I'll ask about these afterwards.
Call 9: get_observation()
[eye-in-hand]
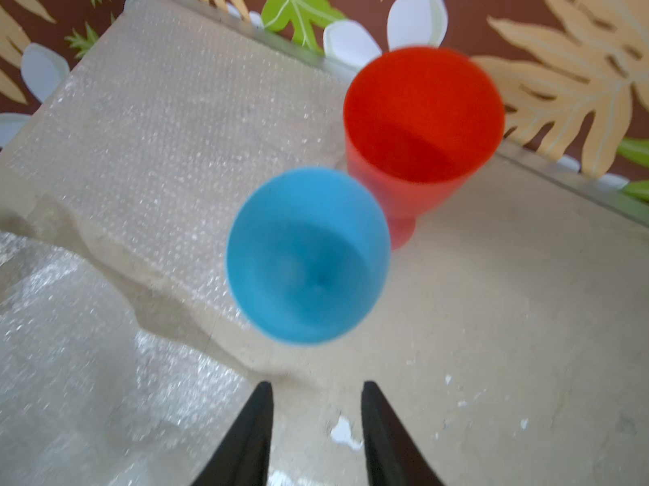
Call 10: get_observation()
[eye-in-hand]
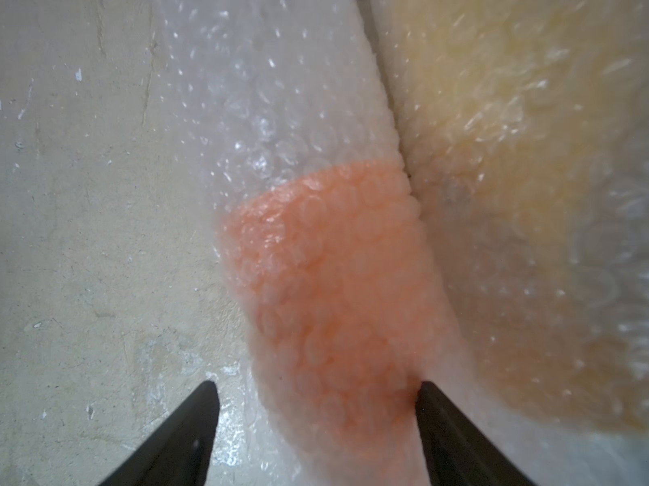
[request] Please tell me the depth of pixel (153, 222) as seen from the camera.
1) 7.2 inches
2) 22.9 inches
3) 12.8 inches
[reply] 1)
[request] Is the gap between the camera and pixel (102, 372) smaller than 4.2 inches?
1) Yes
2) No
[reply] 2)
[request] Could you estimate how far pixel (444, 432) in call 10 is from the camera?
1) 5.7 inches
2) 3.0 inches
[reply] 2)
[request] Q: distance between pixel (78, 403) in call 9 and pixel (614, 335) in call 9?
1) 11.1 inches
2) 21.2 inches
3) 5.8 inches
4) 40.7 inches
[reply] 2)
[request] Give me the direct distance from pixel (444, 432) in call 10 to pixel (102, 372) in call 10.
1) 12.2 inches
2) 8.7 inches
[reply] 2)
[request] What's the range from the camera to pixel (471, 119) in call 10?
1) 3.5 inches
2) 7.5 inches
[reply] 1)
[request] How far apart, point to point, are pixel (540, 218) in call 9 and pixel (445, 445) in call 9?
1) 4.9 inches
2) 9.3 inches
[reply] 2)
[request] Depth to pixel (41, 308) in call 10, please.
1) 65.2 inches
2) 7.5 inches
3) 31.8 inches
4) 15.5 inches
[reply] 2)
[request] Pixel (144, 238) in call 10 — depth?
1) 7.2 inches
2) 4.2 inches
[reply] 1)
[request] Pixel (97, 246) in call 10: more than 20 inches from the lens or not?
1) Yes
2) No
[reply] 2)
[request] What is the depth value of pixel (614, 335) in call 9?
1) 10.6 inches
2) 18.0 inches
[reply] 1)
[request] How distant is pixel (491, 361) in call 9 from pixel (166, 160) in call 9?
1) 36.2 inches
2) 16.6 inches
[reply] 2)
